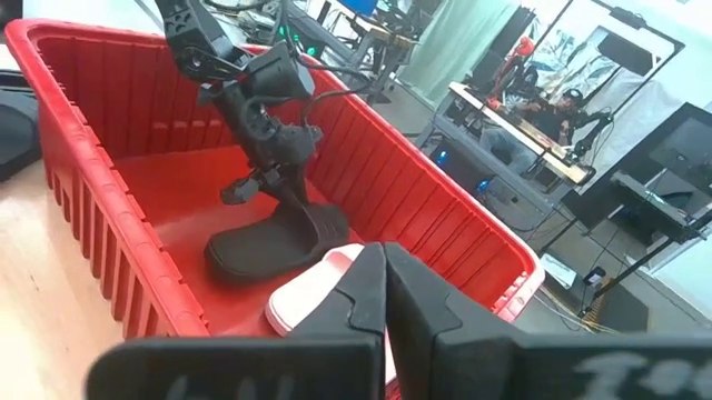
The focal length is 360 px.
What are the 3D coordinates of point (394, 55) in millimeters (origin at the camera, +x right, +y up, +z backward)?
(403, 1430, -3571)

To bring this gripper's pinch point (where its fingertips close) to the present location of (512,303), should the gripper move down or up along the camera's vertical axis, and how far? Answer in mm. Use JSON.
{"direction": "down", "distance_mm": 97}

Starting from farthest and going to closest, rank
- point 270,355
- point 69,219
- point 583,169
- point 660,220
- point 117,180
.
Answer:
1. point 583,169
2. point 660,220
3. point 69,219
4. point 117,180
5. point 270,355

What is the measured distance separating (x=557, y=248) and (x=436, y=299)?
3.622 metres

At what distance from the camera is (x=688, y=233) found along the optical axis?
2.273 m

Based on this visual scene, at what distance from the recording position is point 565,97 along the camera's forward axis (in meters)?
3.299

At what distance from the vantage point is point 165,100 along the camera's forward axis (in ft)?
1.825

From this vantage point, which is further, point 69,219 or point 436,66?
point 436,66

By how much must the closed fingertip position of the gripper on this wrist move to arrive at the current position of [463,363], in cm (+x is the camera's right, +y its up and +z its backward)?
(0.4, -0.4, 6.0)

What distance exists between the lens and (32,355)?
1.115 feet

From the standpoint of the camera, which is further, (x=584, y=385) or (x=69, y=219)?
(x=69, y=219)

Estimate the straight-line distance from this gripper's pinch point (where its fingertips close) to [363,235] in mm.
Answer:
565

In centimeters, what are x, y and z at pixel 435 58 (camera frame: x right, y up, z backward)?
(113.1, 194.8, -497.5)

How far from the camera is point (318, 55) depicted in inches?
123.95

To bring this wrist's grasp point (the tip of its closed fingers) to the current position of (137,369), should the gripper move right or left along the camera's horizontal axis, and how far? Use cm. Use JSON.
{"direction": "left", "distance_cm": 3.2}

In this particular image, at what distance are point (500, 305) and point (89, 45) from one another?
1.874 feet

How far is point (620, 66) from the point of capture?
298.4 centimetres

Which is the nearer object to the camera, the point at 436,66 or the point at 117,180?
the point at 117,180

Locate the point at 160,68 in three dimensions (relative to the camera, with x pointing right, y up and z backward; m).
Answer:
(-0.278, 0.189, -0.517)

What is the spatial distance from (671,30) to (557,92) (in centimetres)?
85.7

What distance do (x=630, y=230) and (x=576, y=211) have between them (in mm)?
1721

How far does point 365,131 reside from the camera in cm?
62.4

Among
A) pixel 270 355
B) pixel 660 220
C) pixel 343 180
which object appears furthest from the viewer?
pixel 660 220

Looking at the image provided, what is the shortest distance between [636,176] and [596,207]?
36.1cm

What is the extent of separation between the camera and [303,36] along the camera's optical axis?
3132mm

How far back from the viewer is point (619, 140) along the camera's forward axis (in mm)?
3059

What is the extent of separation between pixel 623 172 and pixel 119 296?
3.355m
